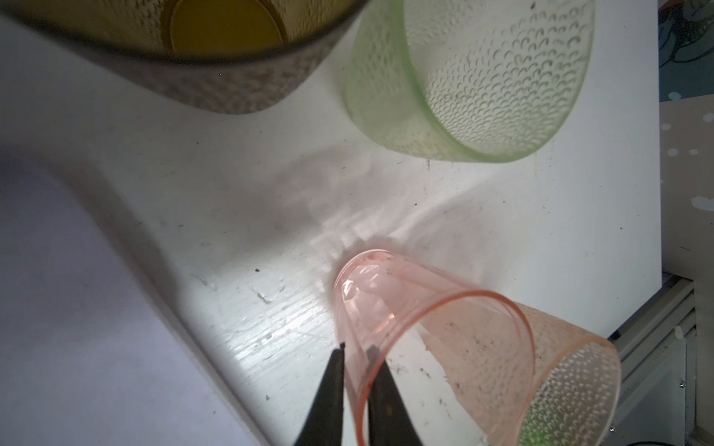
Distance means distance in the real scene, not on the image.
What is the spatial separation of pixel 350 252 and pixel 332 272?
15 mm

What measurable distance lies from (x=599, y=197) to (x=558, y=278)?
7.6 cm

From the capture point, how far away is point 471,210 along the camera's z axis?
174mm

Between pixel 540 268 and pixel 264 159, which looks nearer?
pixel 264 159

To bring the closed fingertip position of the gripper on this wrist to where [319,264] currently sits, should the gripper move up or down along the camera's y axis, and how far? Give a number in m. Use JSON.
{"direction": "up", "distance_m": 0.026}

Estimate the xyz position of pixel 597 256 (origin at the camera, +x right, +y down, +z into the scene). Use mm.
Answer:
(226, 34, 235)

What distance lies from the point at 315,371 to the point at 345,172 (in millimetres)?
114

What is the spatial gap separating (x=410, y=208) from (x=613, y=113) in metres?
0.203

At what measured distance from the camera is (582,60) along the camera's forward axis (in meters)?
0.084

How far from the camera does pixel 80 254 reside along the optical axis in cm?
10.3

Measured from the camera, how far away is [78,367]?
0.359 feet

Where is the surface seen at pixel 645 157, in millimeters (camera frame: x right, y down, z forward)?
(273, -52, 236)

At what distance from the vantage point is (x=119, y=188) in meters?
0.106

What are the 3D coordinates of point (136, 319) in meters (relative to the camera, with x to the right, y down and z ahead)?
(-0.099, 0.043, 0.114)

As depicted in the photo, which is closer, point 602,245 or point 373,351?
point 373,351

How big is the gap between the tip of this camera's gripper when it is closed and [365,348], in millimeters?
6

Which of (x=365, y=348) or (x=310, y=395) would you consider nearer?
(x=365, y=348)

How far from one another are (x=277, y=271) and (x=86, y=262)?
0.077m

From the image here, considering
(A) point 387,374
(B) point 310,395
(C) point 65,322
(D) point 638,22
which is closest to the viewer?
(A) point 387,374

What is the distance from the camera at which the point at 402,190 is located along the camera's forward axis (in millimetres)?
154

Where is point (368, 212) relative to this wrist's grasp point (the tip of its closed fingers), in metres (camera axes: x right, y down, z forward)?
(0.008, -0.054, 0.055)

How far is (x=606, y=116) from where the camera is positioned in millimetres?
208

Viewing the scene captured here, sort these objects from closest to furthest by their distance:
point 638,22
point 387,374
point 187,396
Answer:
point 387,374 → point 187,396 → point 638,22

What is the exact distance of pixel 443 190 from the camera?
16.4cm

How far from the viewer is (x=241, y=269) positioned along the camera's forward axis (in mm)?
129

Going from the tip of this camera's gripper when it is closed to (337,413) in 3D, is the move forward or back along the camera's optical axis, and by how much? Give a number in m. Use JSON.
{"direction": "back", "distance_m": 0.029}

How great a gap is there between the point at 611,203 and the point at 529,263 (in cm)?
10.7
